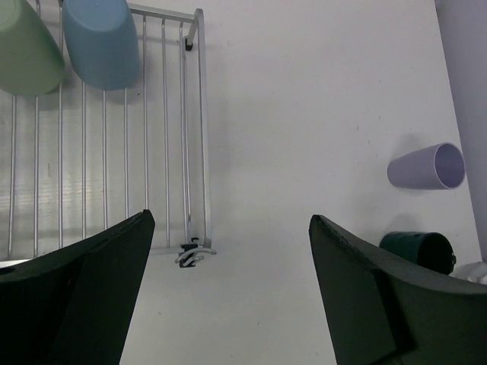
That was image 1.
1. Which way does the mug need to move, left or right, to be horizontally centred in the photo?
left
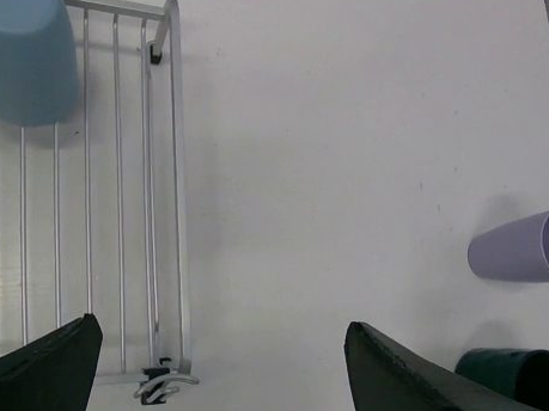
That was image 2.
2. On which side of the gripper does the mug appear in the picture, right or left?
right
